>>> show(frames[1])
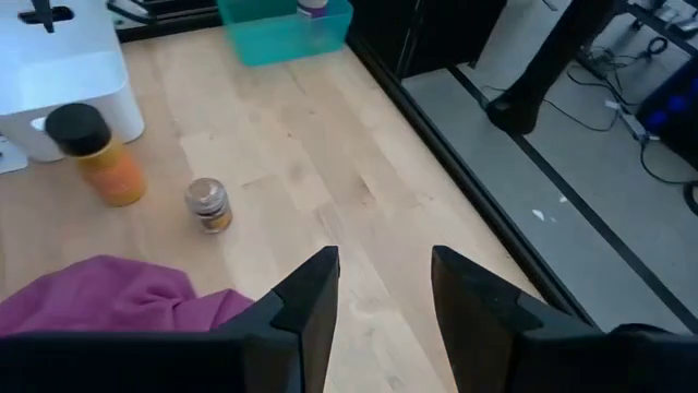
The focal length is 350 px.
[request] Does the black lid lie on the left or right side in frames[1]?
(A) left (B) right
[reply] A
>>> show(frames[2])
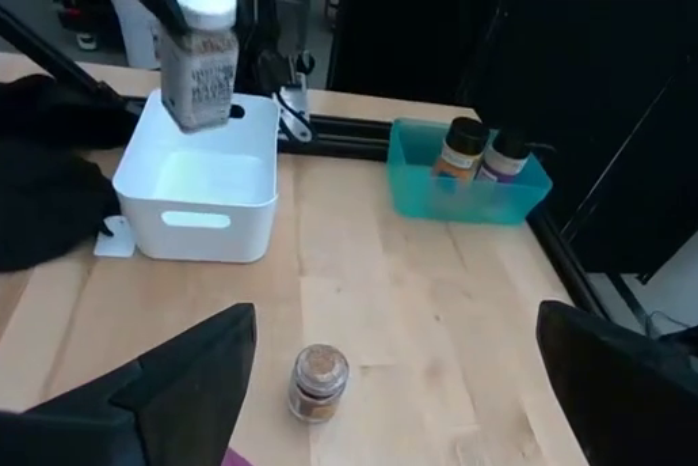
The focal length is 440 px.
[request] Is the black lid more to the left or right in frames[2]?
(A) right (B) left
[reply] A
